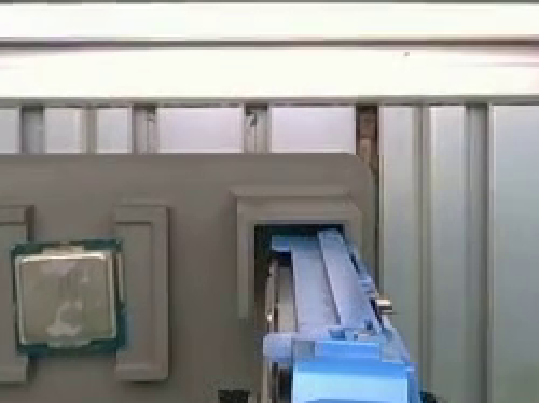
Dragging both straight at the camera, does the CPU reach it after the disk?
Yes.
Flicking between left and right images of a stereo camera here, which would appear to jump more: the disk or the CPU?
The disk.
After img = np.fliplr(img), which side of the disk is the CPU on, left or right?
Right.
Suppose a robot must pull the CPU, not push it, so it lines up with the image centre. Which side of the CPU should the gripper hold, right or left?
Right.
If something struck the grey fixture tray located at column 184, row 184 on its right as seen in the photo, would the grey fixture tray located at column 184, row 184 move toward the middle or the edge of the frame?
The edge.
